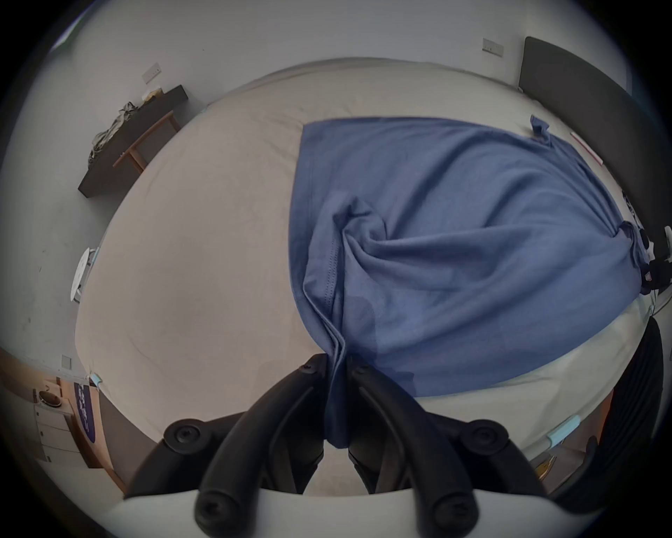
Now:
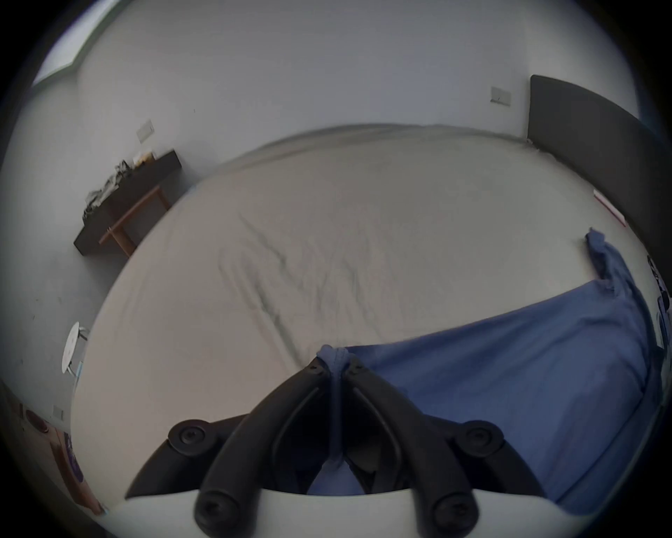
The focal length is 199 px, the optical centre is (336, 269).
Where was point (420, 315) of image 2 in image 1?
[389, 115]
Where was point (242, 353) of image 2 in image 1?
[278, 136]
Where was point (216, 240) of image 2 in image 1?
[246, 114]
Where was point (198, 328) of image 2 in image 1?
[241, 141]
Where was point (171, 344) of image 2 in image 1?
[215, 157]
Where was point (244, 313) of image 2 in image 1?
[278, 126]
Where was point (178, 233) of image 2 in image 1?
[205, 125]
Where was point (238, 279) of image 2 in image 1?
[271, 118]
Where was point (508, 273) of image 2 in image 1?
[451, 113]
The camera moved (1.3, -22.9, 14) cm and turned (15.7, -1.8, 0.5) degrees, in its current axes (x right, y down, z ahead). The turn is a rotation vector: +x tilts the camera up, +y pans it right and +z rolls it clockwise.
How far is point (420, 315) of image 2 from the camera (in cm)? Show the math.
Match in image 1: (389, 115)
Lens distortion: too large to triangulate
Estimated depth ≈ 18.5 cm
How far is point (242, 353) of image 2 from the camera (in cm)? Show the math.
Match in image 1: (278, 136)
Lens distortion: too large to triangulate
Estimated depth ≈ 18.8 cm
